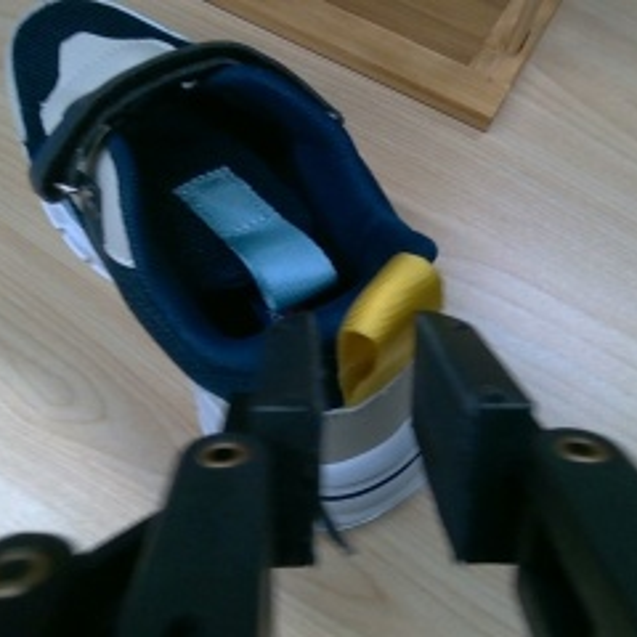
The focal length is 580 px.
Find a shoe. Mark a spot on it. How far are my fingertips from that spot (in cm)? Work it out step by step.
Where the fingertips would meet: at (363, 351), depth: about 11.2 cm
Shoe: at (213, 203), depth: about 17.4 cm
Forward = object depth - fingertip depth = 17.4 - 11.2 = 6.2 cm
Right of the fingertips: about -4.0 cm
Down from the fingertips: about -4.1 cm
Distance = sqrt(forward^2 + right^2 + down^2) = sqrt(6.2^2 + (-4.0)^2 + (-4.1)^2) = 8.4 cm
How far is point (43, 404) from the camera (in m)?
0.210
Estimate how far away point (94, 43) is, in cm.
20.1
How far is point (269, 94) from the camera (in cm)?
15.5
